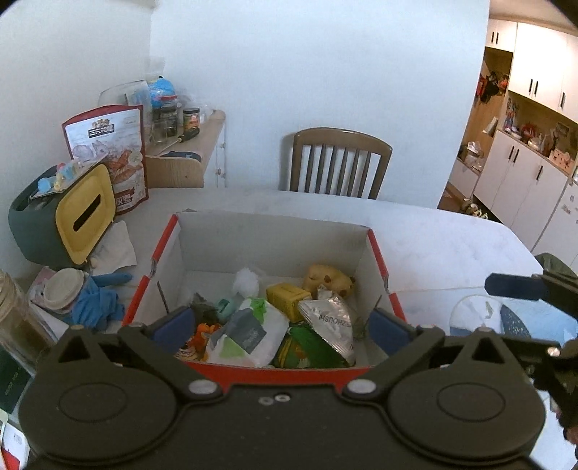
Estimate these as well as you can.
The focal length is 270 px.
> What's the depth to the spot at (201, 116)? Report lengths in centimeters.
~93.4 cm
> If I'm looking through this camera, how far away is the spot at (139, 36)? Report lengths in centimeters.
~68.8 cm
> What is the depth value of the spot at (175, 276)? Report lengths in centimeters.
~35.6 cm
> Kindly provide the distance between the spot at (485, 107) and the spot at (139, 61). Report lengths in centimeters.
~327.9 cm
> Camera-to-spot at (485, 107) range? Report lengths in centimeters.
~212.4 cm
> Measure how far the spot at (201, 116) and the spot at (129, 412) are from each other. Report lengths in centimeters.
~108.4 cm
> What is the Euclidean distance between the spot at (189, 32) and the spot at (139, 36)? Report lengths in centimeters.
~22.0 cm
